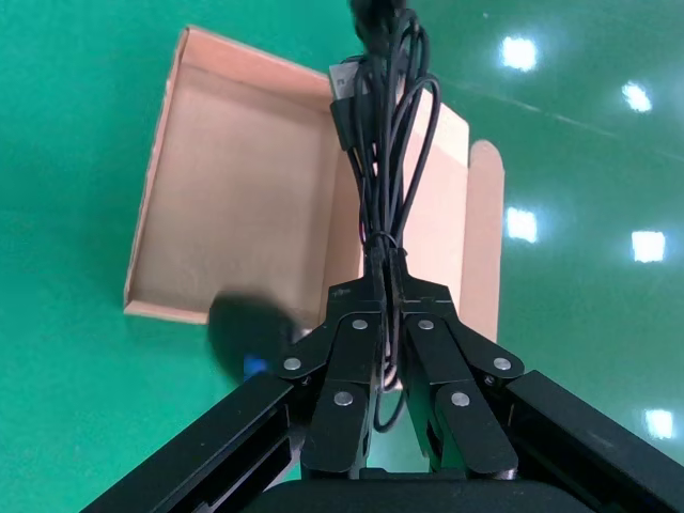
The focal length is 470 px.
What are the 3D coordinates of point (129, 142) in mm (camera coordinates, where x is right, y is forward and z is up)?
(-180, 403, 97)

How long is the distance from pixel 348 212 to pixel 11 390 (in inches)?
11.96

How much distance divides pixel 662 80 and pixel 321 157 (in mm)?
698

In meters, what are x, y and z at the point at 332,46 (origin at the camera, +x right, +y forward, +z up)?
(-0.010, 0.504, 0.227)

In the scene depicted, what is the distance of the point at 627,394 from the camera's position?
628 millimetres

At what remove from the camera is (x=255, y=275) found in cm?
42.8

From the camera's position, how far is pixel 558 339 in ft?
1.924

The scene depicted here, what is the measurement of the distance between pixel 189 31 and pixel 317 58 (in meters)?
0.146

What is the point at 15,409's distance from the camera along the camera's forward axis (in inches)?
13.37

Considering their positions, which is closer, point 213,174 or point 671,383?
point 213,174

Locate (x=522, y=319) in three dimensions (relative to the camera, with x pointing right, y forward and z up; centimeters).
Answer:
(22.2, 56.5, -7.7)

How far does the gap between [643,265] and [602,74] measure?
0.308m

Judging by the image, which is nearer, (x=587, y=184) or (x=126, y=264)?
(x=126, y=264)

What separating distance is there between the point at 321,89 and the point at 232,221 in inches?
6.06

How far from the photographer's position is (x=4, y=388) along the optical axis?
13.34 inches

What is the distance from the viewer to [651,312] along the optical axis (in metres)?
0.680

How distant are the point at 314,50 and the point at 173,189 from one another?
0.708 ft

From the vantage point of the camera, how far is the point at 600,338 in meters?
0.622

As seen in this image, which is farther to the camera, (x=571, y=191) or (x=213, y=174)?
(x=571, y=191)

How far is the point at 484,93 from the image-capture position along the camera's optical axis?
0.598m

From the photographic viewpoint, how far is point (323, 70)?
19.47 inches
